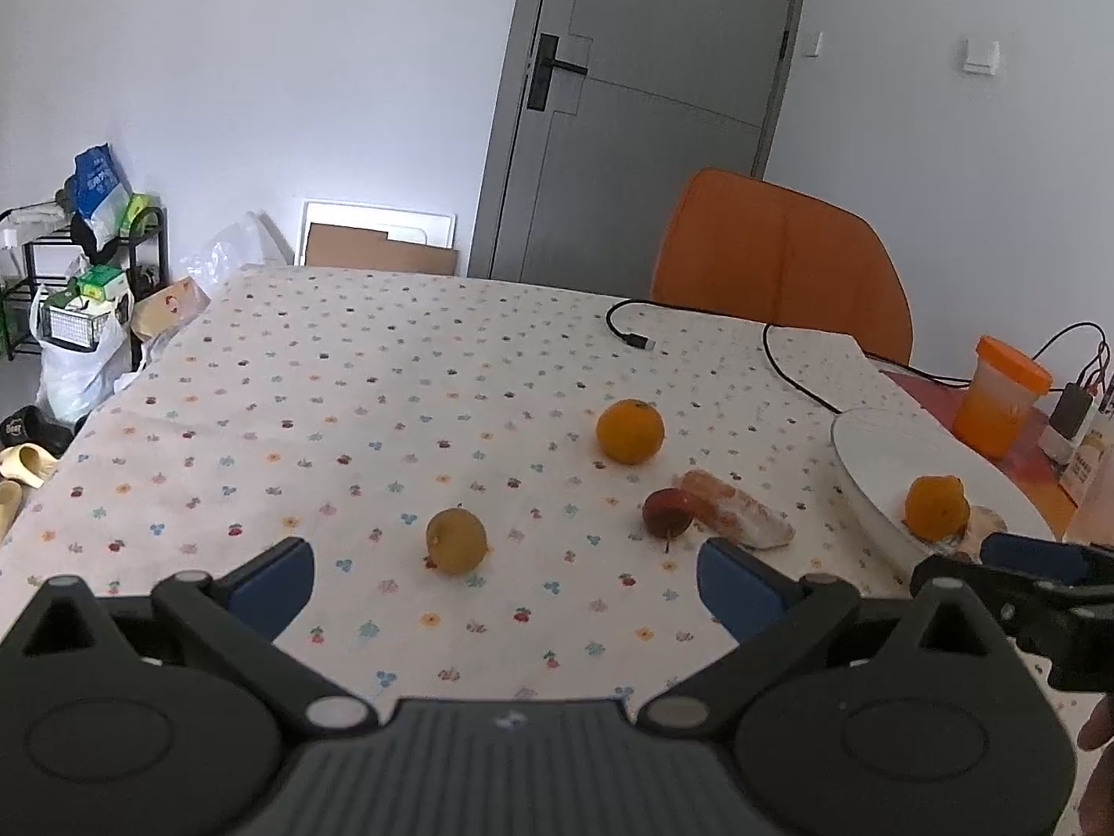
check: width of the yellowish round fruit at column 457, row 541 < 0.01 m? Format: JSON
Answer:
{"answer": false}
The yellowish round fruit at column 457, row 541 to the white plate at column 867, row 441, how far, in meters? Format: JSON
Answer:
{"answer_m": 0.31}
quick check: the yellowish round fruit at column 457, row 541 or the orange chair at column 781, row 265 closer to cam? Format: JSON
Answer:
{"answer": "yellowish round fruit"}
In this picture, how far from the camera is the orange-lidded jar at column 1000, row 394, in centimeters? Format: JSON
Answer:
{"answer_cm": 44}
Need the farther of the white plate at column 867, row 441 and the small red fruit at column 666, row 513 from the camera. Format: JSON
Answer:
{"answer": "white plate"}
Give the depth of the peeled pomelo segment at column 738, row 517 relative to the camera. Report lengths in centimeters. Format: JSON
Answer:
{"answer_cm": 29}
